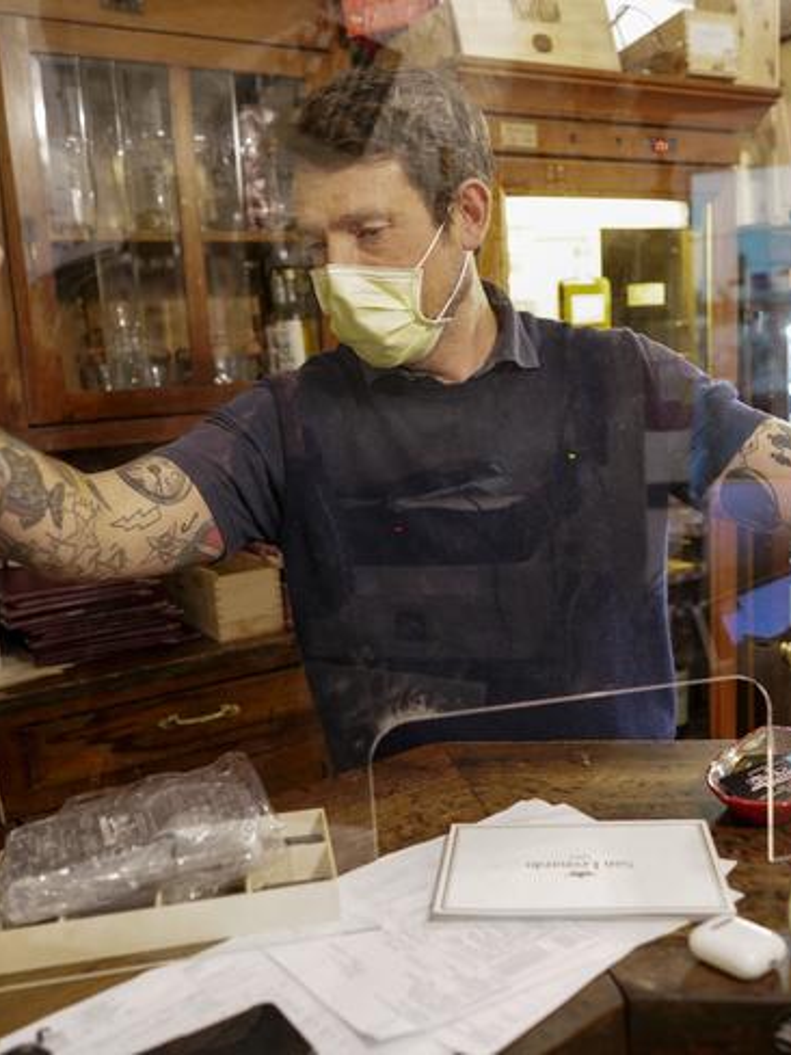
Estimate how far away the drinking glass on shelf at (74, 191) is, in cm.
165.8
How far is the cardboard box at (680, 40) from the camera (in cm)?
143.2
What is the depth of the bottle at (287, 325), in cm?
138.4
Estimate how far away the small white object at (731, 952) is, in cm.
77.2
